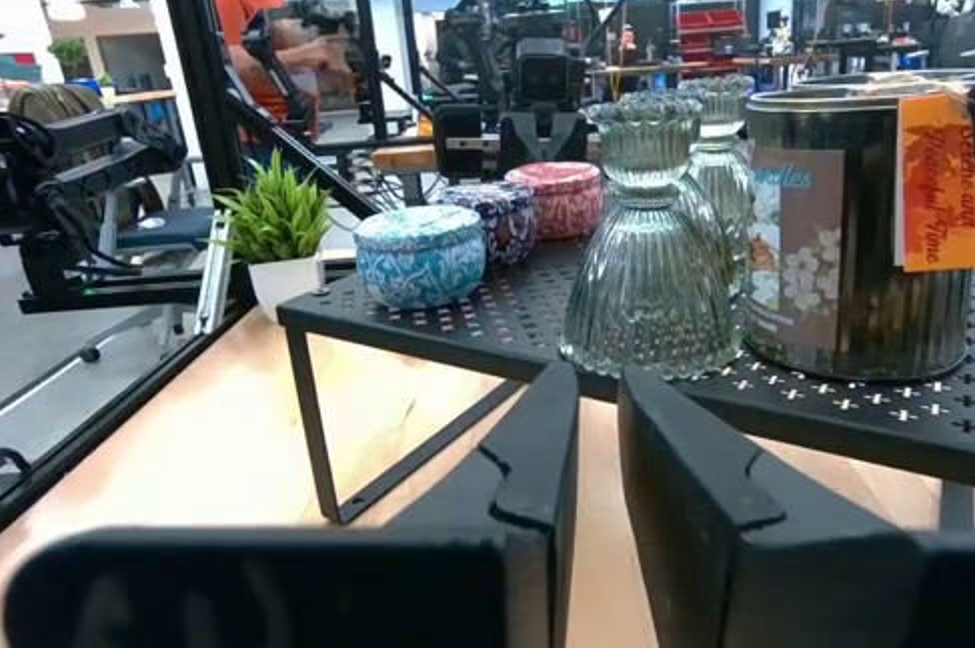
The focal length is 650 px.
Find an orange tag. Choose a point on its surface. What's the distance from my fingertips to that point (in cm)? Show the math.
Where the fingertips would meet: pixel (607, 401), depth ≈ 10.9 cm
Orange tag: pixel (969, 201), depth ≈ 18.1 cm
Ahead = object depth - fingertip depth = 18.1 - 10.9 = 7.2 cm
Right of the fingertips ≈ 10.9 cm
Down from the fingertips ≈ -4.4 cm
Total distance = √(ahead² + right² + down²) = √(7.2² + 10.9² + (-4.4)²) = 13.8 cm
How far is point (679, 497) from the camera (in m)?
0.07
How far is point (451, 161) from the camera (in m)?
0.59
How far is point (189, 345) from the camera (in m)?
0.64
